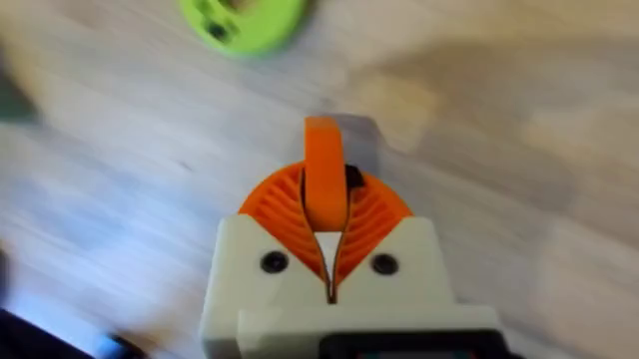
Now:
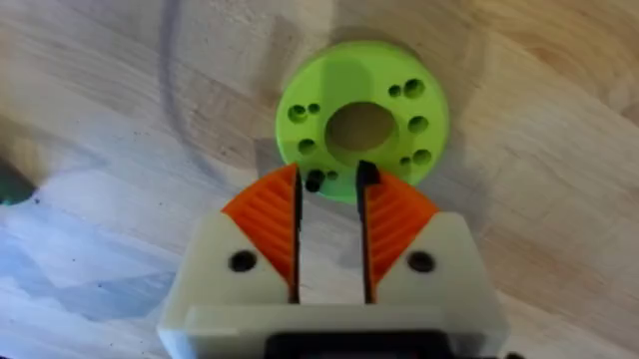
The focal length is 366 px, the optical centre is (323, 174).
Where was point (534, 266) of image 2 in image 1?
[458, 140]
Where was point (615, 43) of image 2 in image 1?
out of view
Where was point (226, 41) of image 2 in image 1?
out of view
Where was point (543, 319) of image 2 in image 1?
[499, 215]
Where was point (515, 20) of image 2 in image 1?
out of view
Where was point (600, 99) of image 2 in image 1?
out of view
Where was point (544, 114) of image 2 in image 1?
out of view
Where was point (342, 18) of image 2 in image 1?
out of view
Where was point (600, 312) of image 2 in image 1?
[563, 197]
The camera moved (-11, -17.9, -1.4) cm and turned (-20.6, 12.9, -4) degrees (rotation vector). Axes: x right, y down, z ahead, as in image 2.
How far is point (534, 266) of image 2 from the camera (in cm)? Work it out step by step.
In image 1: (458, 140)
Lens distortion: small
Without the rotation = (458, 140) rotated by (20.6, -12.9, 4) degrees = (385, 10)
Parallax in y = 10 - 266 = -256 px
Pixels from centre = 10 - 174 = -164 px
Depth = (focal length × move down - pixels from centre × move ahead) / parallax = (366 × (-17.9) - (-164) × (-1.4)) / (-256) = (-6551.4 - 229.6) / (-256) = -6781 / (-256) = 26.5 cm
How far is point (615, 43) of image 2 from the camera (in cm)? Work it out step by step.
In image 1: out of view, so can't triangulate
Depth by eye ≈ 18.5 cm
